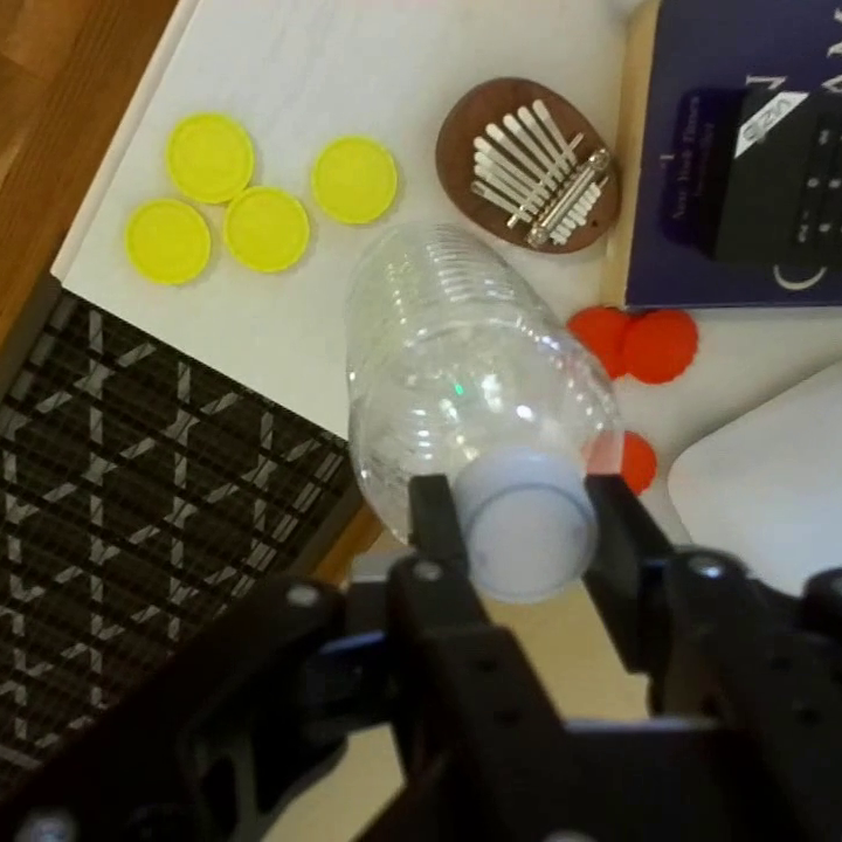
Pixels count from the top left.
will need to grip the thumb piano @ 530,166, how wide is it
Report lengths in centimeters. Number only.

5.0

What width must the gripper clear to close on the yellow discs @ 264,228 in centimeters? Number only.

3.2

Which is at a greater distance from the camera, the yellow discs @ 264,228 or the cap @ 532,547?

yellow discs

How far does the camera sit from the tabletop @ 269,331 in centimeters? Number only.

33.8

